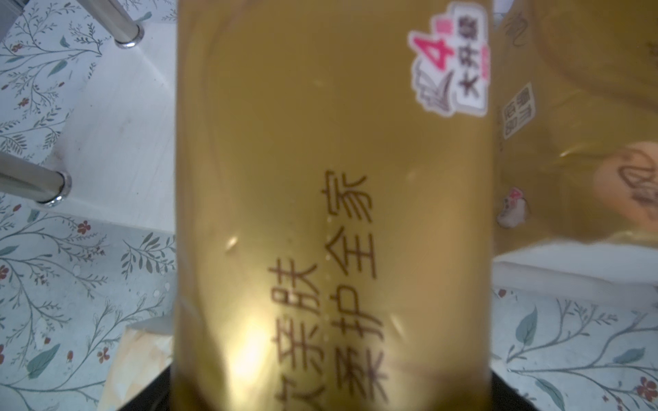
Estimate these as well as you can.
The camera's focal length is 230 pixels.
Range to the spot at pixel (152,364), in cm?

16.0 centimetres.

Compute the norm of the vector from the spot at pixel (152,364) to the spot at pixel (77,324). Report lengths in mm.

140 millimetres.

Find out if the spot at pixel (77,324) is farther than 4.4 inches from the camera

Yes.

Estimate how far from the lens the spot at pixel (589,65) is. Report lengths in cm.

10.4 centimetres.

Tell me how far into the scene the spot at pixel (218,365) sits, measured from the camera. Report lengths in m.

0.050 metres.

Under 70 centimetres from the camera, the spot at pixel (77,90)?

Yes.

